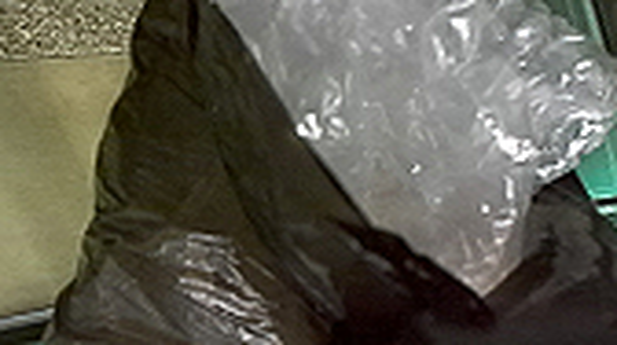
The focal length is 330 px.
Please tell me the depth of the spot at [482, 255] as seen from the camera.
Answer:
130 millimeters.
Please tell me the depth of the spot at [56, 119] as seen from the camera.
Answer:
834 millimeters.
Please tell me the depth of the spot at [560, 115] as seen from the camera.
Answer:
129 millimeters.
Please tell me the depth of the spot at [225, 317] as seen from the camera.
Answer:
142 millimeters.
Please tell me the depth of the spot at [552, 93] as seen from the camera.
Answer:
129 millimeters.
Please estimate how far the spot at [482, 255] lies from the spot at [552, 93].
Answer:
69 millimeters.
